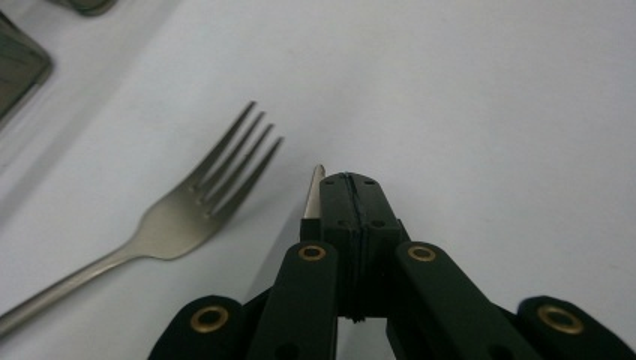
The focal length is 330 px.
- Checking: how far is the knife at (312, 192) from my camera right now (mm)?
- Roughly 106mm.
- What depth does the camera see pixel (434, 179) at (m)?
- I'd estimate 0.115m.
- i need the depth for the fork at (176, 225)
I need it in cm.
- 11.1cm, roughly.
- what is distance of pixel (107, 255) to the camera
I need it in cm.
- About 10.9cm from the camera.
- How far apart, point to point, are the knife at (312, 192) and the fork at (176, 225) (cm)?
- approx 4.9cm
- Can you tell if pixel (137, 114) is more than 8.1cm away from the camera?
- Yes.
